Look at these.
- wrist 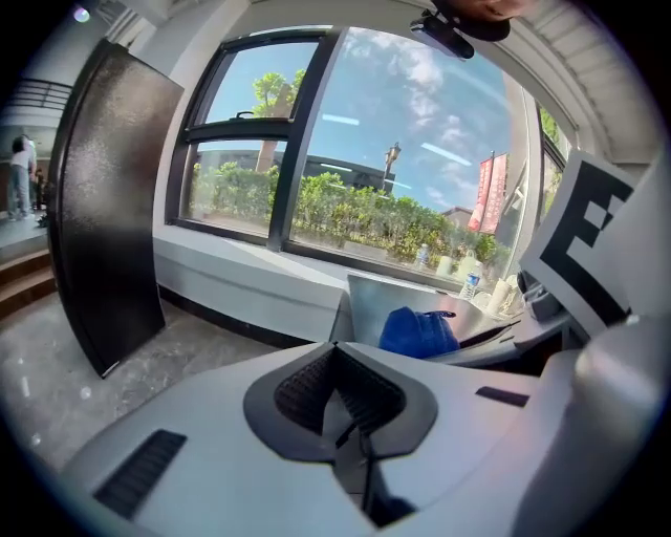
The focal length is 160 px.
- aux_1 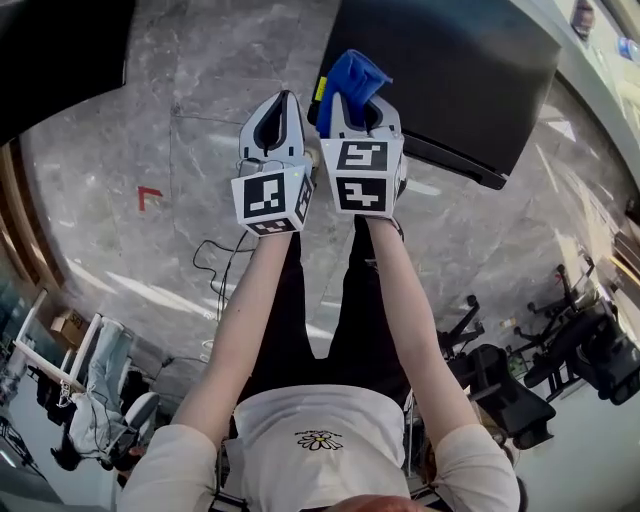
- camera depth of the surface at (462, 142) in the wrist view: 69.4 cm.
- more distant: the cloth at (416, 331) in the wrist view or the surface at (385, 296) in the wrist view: The surface at (385, 296) in the wrist view.
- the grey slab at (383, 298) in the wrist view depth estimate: 33.4 cm.
